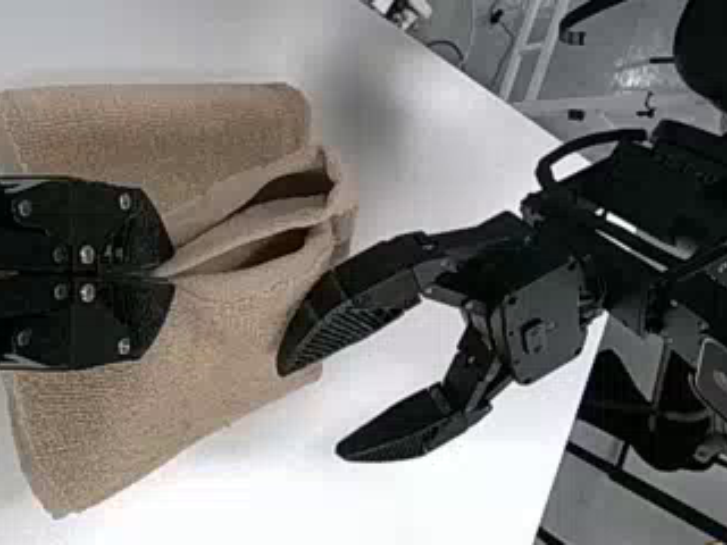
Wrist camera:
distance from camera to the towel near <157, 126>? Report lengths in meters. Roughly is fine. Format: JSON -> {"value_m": 0.26}
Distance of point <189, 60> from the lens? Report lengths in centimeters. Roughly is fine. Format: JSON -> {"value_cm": 28}
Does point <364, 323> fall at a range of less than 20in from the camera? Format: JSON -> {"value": true}
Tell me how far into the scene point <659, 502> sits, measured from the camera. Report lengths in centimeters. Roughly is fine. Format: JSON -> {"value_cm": 150}
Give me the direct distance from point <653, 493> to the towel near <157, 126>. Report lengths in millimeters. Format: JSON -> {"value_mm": 1760}
